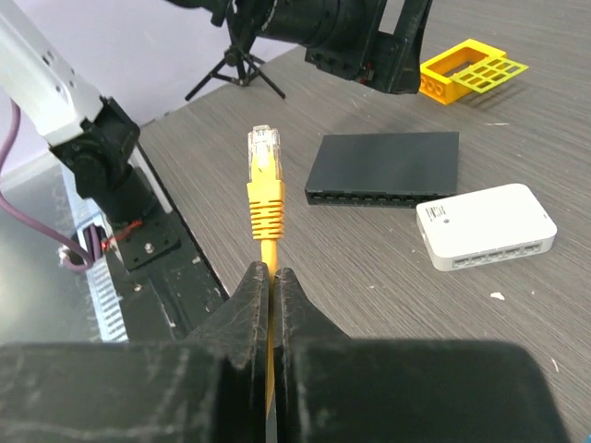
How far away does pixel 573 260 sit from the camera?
34.4 centimetres

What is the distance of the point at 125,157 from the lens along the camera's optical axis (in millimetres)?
441

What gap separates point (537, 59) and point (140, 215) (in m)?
0.565

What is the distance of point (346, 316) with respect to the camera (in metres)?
0.358

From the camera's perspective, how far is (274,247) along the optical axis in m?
0.144

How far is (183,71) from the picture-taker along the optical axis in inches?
29.48

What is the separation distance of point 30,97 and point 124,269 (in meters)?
0.202

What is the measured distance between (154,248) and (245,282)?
0.374 metres

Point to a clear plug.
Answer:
[263, 146]

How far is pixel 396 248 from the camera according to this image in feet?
1.295

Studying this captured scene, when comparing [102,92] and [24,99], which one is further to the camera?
[102,92]

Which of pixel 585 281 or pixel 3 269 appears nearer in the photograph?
pixel 585 281

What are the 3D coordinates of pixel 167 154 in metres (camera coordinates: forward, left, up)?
(0.612, 0.198, 0.104)

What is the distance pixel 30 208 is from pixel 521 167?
0.670m

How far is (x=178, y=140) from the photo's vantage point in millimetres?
633

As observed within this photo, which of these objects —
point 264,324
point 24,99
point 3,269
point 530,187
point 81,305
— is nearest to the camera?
point 264,324

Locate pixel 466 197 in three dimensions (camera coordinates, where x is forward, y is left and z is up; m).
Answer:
(0.388, -0.164, 0.022)

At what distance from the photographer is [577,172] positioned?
406 mm
